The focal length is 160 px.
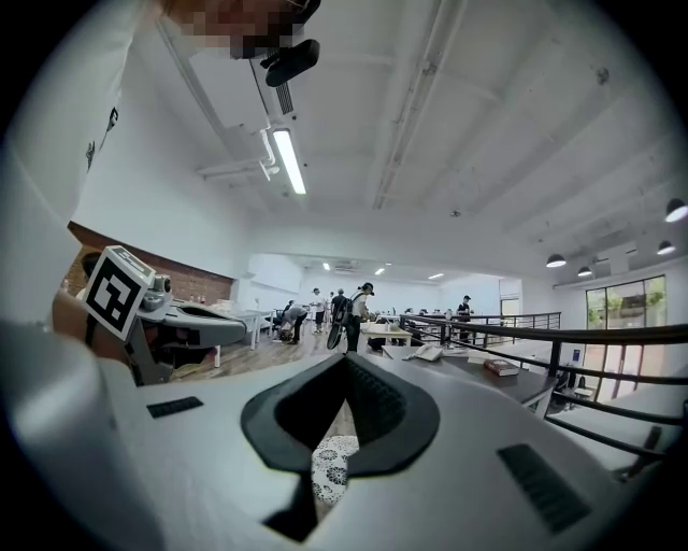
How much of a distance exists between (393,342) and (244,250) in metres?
4.789

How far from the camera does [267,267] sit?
4658 millimetres

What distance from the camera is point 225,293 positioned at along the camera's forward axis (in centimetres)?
299.9

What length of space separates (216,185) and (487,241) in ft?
21.085

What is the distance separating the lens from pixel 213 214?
2.287 metres

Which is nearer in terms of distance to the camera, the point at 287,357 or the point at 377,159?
the point at 377,159

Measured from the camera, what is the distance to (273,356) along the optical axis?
2.742 metres

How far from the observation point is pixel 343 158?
2.402 m

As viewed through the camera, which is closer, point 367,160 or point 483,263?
point 367,160

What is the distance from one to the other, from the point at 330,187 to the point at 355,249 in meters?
1.418

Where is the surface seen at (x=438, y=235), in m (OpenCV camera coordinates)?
(2.273, -0.938, 3.652)

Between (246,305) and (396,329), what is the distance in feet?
11.238

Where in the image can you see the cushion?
(333, 465)

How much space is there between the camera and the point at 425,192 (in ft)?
10.322

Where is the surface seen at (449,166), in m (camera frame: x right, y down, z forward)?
(1.870, -1.929, 2.321)

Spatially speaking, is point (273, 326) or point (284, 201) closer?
point (284, 201)

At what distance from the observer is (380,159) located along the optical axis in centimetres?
228.7

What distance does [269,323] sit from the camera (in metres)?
4.787
